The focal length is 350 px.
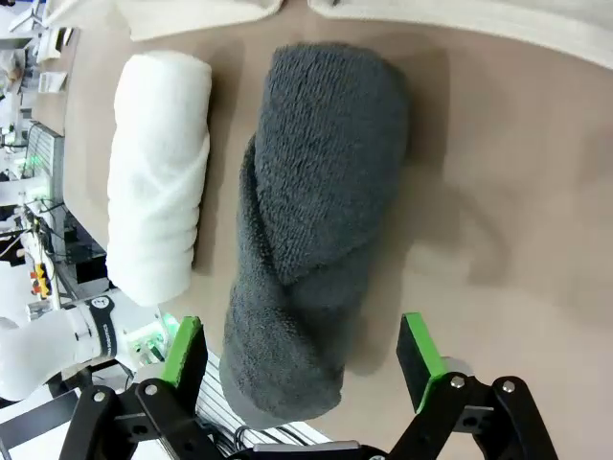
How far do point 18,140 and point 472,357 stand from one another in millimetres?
3423

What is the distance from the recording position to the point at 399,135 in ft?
0.500

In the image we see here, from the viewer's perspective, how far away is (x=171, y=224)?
273 millimetres

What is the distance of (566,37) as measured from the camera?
116 mm

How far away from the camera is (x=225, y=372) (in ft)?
0.657

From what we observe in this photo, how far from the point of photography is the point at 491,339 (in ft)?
0.575

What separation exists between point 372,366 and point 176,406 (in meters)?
0.168

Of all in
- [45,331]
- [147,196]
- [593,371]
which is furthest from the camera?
[45,331]

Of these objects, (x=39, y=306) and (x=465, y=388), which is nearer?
(x=465, y=388)

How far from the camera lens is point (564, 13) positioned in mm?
111

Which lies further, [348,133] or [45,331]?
[45,331]

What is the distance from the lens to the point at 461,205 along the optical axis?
7.00 inches

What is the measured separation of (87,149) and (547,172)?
1.994ft

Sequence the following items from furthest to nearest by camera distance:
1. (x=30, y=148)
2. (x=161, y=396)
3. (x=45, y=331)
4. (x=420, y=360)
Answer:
(x=30, y=148), (x=45, y=331), (x=420, y=360), (x=161, y=396)

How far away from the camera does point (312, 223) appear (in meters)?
0.154

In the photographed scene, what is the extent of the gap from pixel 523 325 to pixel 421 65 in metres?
0.158

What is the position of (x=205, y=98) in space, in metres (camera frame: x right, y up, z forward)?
(-0.082, 0.111, 0.255)

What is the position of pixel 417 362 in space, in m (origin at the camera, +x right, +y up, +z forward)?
(0.038, -0.044, 0.112)

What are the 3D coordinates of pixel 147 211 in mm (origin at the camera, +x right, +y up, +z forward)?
(-128, 21, 258)

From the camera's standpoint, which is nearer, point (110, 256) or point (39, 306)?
point (110, 256)

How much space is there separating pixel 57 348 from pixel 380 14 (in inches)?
25.70

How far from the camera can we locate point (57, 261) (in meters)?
1.352

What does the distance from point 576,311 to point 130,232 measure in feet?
1.032
